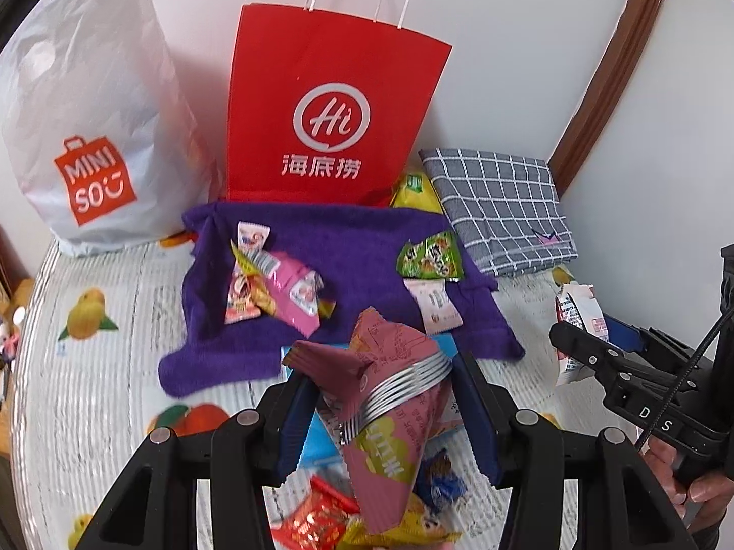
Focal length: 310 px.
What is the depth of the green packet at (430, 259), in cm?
38.6
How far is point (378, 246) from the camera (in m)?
0.416
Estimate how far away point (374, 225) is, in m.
0.426
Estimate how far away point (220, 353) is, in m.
0.221
